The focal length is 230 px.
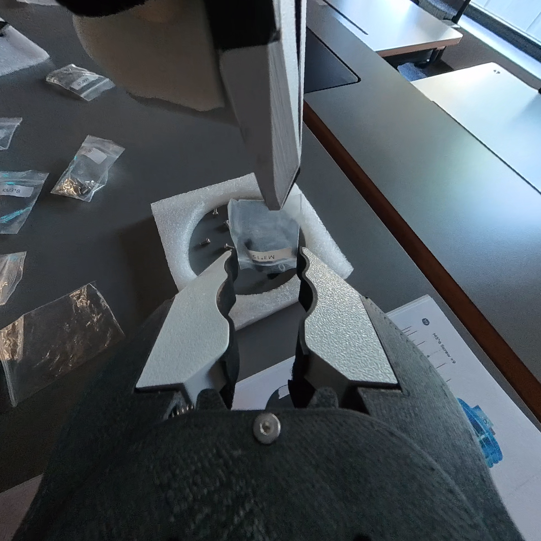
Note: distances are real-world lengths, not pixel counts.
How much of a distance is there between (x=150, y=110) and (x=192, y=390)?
291 millimetres

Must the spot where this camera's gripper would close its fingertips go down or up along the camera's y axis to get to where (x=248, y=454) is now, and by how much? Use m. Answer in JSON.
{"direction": "down", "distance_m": 0.051}

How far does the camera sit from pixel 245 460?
45mm

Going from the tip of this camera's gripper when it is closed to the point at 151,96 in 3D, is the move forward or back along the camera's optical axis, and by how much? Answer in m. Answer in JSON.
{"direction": "back", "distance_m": 0.081}

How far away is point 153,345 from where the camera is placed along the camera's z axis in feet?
0.24

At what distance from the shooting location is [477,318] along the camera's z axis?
0.17 m

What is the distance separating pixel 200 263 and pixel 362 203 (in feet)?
0.51

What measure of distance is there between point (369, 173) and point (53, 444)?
1.007 ft

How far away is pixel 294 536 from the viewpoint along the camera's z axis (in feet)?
0.12

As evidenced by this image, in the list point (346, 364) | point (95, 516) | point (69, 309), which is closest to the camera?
point (95, 516)

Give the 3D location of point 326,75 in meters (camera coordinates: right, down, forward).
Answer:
(0.073, -0.254, 0.296)

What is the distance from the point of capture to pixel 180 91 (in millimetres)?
68

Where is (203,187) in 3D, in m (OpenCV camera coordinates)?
(-0.056, -0.068, 0.187)

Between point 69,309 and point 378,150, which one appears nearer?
point 69,309

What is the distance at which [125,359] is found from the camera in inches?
2.73

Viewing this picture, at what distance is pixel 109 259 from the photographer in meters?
0.17

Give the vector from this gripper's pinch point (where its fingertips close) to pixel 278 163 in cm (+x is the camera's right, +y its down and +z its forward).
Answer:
(0.5, -2.5, -7.2)

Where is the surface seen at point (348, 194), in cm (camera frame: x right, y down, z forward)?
(7.4, -7.1, 21.4)

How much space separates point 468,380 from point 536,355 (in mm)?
63

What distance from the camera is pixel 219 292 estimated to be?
0.10m

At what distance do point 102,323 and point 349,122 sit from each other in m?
0.31

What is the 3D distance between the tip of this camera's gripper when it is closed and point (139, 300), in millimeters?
96

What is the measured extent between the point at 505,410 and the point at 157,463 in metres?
0.20

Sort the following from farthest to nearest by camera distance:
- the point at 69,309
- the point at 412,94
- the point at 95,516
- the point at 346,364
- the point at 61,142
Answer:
the point at 412,94, the point at 61,142, the point at 69,309, the point at 346,364, the point at 95,516

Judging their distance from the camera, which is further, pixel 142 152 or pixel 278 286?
pixel 142 152

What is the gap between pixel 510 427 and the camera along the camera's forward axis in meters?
0.14

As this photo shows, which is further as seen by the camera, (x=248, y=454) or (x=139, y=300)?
(x=139, y=300)
